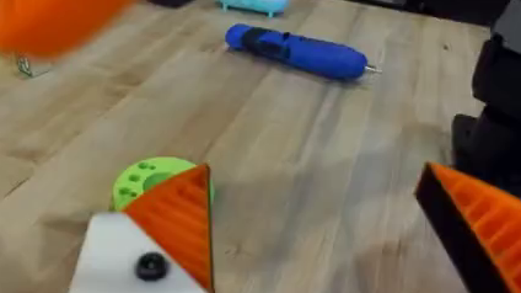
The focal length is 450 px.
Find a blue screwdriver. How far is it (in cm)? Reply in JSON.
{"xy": [326, 58], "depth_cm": 60.4}
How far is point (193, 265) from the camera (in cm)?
14.2
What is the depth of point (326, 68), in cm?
60.9
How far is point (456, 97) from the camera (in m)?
0.603
